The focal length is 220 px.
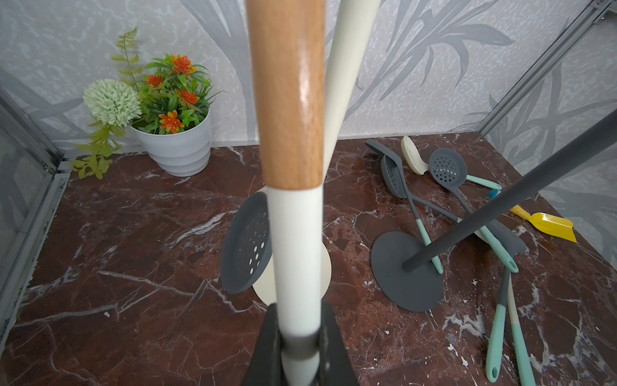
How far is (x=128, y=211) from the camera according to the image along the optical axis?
37.2 centimetres

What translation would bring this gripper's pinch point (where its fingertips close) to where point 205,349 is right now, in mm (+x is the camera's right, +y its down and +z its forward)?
(-136, 146, 192)

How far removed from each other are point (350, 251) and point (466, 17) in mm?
538

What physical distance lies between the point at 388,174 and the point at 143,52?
515 mm

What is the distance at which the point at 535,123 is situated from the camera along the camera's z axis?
26.04 inches

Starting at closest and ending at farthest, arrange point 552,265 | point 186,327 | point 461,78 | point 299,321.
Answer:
point 299,321 → point 186,327 → point 552,265 → point 461,78

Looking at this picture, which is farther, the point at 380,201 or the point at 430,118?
the point at 430,118

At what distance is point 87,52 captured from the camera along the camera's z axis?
1.104ft

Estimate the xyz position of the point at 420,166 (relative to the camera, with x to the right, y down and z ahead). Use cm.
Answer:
(29.9, -6.3, 57.3)

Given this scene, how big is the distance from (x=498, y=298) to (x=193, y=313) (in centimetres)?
50.6

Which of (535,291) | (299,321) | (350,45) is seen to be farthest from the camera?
(535,291)

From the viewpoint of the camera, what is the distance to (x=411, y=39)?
47.4 centimetres

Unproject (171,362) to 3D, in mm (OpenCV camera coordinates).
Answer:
(-173, 202, 275)

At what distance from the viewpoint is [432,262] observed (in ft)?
1.382

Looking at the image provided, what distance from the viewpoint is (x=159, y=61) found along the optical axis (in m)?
0.302

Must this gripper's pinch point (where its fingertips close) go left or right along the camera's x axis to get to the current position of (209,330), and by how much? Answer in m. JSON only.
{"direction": "left", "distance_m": 0.136}

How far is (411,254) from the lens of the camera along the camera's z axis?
16.71 inches

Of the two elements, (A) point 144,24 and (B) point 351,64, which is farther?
(A) point 144,24

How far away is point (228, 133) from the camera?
51.8cm

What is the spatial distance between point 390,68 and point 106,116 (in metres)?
0.549

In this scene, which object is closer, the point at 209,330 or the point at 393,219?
the point at 209,330

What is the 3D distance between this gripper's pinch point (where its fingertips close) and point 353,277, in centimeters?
31.1

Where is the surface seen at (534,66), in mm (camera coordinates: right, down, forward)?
(660, -342, 628)

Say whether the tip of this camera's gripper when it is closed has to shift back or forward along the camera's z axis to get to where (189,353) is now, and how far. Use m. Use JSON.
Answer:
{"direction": "forward", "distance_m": 0.187}

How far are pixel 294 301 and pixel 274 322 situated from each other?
0.054 ft

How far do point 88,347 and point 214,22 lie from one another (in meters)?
0.466

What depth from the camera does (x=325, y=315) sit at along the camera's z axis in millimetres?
83
